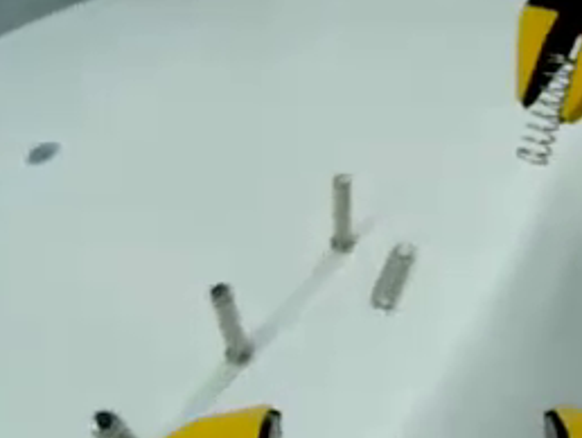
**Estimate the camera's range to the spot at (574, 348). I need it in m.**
0.256

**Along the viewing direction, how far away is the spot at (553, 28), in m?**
0.177

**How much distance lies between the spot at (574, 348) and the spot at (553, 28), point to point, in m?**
0.198

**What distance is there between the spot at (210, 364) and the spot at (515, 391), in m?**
0.178

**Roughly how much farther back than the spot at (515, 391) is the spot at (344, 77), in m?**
0.318

